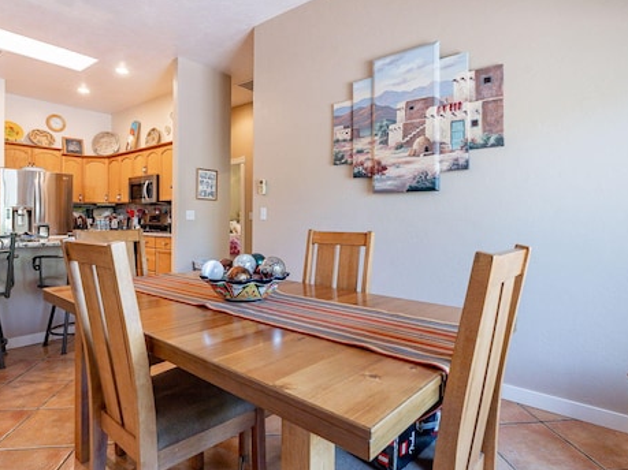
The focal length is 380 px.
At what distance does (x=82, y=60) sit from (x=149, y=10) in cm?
158

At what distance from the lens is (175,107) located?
403 centimetres

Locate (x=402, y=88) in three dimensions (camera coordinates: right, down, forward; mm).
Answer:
(587, -985, 2502)

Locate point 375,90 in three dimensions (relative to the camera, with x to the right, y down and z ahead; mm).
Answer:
(427, -1020, 2635)

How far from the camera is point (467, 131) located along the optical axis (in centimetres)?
230

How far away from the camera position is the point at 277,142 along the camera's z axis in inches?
130

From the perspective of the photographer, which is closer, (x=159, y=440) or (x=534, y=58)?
(x=159, y=440)

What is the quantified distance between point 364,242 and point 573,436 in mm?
1392

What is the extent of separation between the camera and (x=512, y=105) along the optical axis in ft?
7.08

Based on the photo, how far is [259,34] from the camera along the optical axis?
3.43 m

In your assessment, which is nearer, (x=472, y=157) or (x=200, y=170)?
(x=472, y=157)

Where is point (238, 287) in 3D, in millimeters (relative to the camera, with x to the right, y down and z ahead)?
(-289, 197, 1432)

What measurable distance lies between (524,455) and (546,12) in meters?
2.24

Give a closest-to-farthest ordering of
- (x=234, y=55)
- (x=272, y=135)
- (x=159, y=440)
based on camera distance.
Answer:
(x=159, y=440) < (x=272, y=135) < (x=234, y=55)

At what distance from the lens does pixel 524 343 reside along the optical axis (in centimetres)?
223

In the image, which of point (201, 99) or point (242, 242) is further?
point (242, 242)

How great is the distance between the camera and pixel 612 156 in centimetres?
193

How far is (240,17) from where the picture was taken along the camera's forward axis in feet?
10.7

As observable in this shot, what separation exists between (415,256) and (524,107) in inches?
42.5

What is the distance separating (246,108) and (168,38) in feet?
7.53

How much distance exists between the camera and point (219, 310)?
1.33 m

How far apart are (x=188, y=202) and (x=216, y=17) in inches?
74.6

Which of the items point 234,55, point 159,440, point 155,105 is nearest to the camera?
point 159,440
